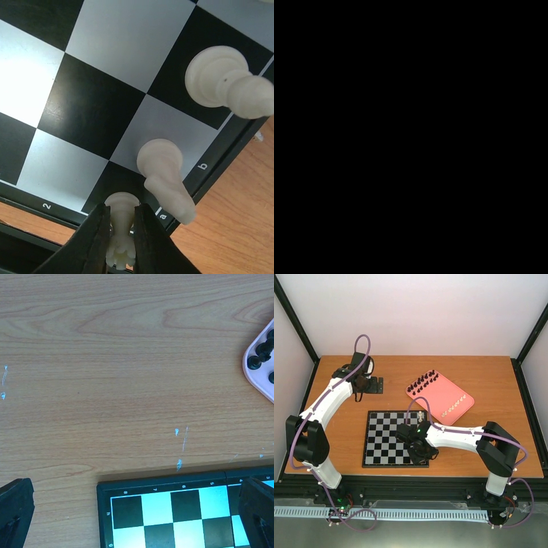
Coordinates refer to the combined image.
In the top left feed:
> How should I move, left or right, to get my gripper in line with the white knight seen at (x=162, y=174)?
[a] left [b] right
b
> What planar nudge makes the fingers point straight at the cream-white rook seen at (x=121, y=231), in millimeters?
1 mm to the left and 0 mm down.
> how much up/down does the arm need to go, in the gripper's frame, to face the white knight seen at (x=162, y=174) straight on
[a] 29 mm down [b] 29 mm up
b
